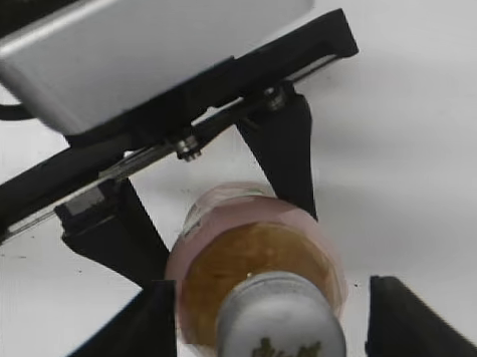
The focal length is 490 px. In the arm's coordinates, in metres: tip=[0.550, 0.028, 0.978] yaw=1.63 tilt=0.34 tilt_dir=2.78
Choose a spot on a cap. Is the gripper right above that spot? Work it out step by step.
Cap: pixel (280, 344)
Where the gripper would land: (275, 316)
Offset right in the image ≈ 0.000 m
Offset up in the image ≈ -0.005 m
Image right, in the arm's axes = (cos(yaw), sin(yaw)) = (cos(1.63), sin(1.63)) = (-0.059, 0.998)
Image up, in the arm's axes = (-sin(yaw), cos(yaw)) = (-0.998, -0.059)
Move = offset right × image right + offset up × image up = 0.000 × (-0.059, 0.998) + (-0.005) × (-0.998, -0.059) = (0.005, 0.000) m
Goal = tip + move = (0.550, 0.028) + (0.005, 0.000) = (0.555, 0.028) m
Length of the move = √(0.005² + 0.000²) = 0.005 m
Lined up (within 0.02 m)? 0.005 < 0.02, so yes
